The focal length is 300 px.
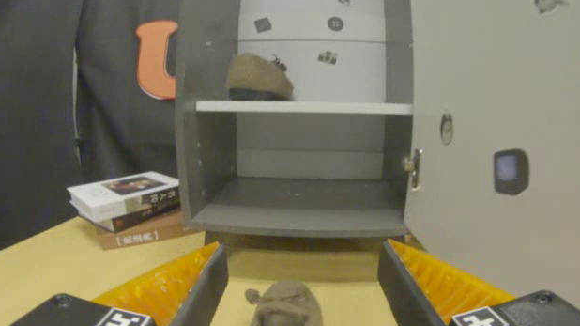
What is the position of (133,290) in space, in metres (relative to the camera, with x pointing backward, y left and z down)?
(-0.098, 0.061, 0.060)

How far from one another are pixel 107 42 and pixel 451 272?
3.505 ft

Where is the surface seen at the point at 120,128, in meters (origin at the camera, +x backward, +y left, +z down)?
(-0.843, 0.536, -0.110)

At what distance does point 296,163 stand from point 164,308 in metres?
0.60

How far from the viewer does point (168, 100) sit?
841mm

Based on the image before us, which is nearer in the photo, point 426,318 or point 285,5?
point 426,318

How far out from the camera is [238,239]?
577 mm

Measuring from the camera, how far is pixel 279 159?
0.68m

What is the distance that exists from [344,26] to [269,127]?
0.31 m

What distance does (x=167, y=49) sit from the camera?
0.81 meters

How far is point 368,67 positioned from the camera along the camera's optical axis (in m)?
0.63

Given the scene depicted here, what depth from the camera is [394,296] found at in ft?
0.40

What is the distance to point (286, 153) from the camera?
2.227ft

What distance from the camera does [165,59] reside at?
2.686 feet

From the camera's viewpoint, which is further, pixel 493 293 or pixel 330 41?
pixel 330 41

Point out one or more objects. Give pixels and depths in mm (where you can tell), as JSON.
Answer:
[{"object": "white shelf", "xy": [305, 107]}, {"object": "open grey shoe cabinet", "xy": [298, 60], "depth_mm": 629}, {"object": "pale wooden worktop", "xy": [7, 280]}]

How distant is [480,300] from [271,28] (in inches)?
26.65

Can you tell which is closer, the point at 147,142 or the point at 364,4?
the point at 364,4
